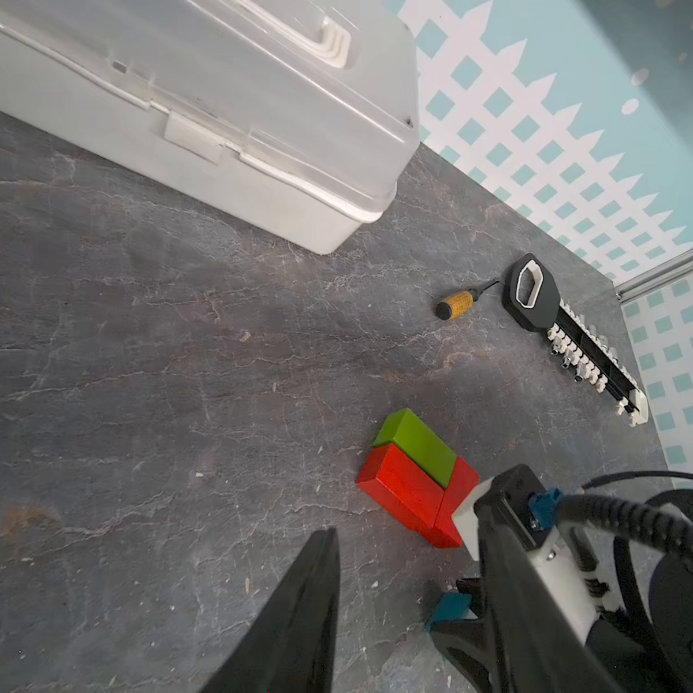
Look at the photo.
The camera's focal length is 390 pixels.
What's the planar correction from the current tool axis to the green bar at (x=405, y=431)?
right 0.1 centimeters; down 10.8 centimeters
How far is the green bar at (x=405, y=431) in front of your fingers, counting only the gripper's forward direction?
17.3 centimeters
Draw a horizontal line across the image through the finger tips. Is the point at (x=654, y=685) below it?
yes
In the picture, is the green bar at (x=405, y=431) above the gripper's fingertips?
yes
